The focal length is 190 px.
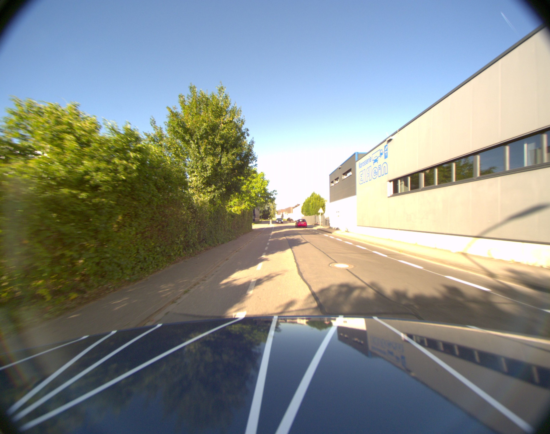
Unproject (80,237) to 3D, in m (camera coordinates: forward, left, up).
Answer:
(4.04, 4.08, -0.39)

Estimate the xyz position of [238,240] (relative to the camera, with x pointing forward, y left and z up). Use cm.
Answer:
(1543, 303, -169)

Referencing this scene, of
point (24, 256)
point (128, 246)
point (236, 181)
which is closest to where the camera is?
point (24, 256)

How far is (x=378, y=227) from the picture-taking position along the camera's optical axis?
15.3m

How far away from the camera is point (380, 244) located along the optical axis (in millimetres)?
13130

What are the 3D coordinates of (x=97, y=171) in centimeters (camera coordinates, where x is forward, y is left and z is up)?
(398, 369, 99)

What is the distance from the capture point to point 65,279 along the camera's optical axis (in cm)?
360

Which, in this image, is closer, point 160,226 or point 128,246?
point 128,246

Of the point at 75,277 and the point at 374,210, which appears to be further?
the point at 374,210

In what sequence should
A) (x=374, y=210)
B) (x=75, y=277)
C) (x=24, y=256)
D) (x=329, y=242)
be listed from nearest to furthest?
1. (x=24, y=256)
2. (x=75, y=277)
3. (x=329, y=242)
4. (x=374, y=210)

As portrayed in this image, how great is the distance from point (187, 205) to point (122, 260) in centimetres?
336

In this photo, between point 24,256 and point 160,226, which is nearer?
point 24,256

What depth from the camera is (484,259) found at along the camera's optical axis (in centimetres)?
746

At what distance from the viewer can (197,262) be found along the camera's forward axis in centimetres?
755

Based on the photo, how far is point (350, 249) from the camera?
1096 centimetres

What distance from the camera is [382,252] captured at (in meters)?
10.7

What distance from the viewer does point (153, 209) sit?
5510 millimetres

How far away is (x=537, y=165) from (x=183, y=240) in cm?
1264

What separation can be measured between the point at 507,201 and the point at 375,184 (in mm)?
9434

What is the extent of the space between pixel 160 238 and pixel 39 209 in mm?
3062

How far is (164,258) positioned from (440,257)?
37.3ft

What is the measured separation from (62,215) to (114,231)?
1025 mm

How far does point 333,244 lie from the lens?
43.1 feet
